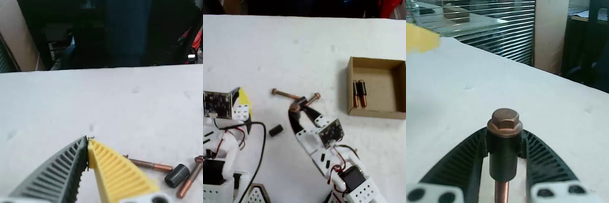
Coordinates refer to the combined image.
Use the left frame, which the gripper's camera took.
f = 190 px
[INFO] object length the black sleeve @ (176,175) (cm): 3.5
